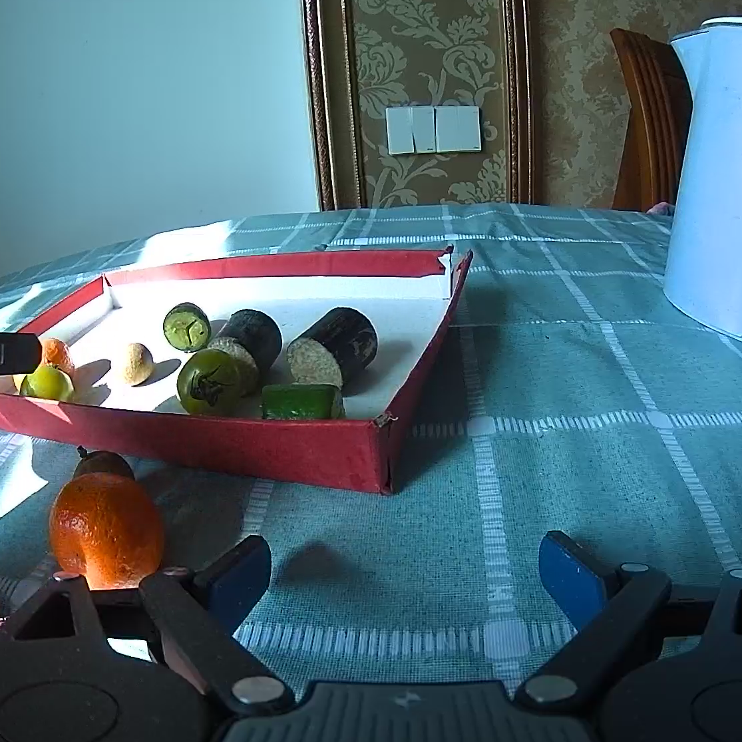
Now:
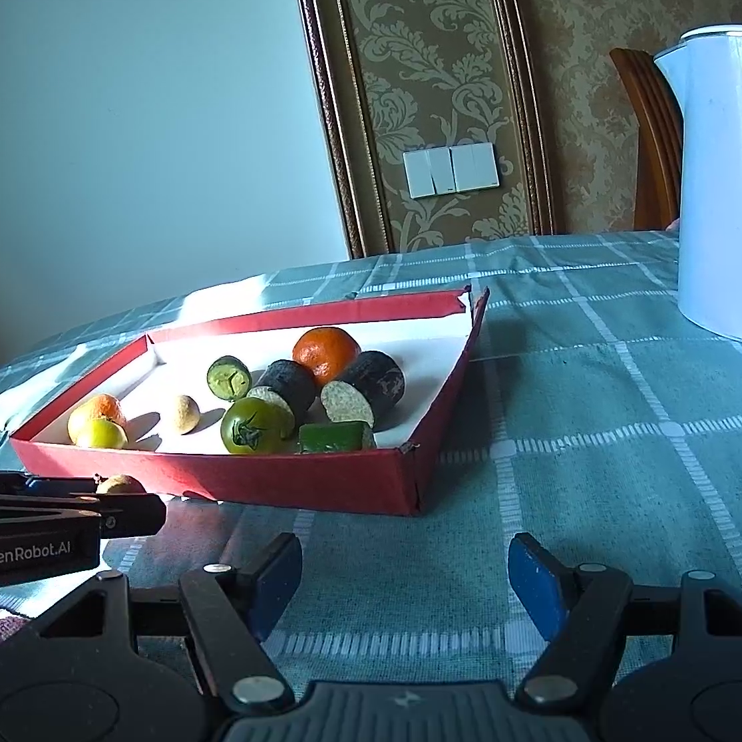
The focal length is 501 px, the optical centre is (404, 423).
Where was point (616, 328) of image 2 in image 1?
[600, 306]
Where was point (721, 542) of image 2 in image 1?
[710, 546]
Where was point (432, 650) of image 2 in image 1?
[403, 651]
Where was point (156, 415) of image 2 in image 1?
[107, 363]
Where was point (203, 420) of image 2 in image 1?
[157, 372]
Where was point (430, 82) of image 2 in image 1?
[422, 40]
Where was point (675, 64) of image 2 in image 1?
[692, 48]
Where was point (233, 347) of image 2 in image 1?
[193, 294]
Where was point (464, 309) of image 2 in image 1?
[443, 271]
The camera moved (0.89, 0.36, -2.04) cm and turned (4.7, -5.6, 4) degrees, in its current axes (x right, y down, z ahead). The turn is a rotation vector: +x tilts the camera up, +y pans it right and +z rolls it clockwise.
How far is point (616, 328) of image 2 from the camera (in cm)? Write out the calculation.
Match in image 1: (600, 306)
Lens distortion: too large to triangulate
Depth by eye ≈ 33.8 cm
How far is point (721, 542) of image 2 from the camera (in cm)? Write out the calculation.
Match in image 1: (710, 546)
Lens distortion: too large to triangulate
Depth by eye ≈ 15.9 cm
